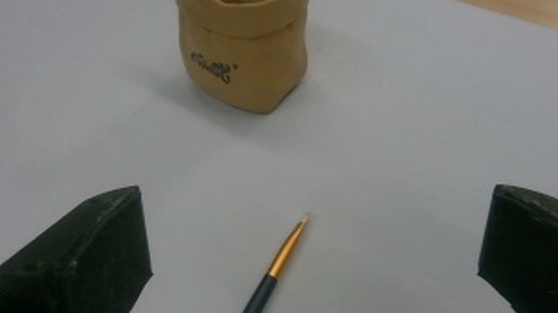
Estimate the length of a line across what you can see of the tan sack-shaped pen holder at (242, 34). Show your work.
Real size ≈ 8.0 cm
Edges: (183, 56), (306, 56)
Size in the image = 306 − 183 = 123 px
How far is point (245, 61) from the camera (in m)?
0.228
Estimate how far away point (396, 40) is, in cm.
30.5
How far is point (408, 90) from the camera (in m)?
0.274
